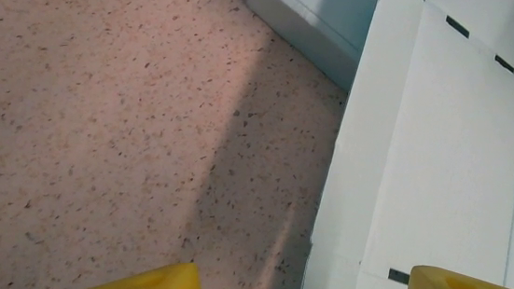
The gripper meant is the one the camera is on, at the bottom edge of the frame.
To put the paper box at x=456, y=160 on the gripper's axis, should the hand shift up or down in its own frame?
down
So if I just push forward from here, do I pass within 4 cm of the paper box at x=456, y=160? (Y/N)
N
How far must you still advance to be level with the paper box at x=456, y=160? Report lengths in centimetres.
11.0
